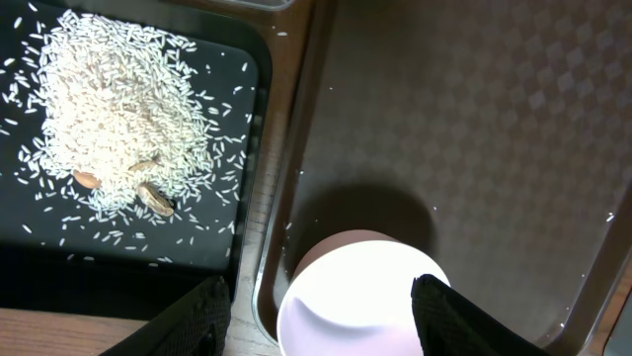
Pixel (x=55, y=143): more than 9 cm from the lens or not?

Yes

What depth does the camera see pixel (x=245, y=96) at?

Depth: 21.1 cm.

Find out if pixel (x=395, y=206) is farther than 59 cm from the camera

No

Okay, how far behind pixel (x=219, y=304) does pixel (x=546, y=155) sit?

It's 16.0 cm deeper.

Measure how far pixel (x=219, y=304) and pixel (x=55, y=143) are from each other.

~18.9 cm

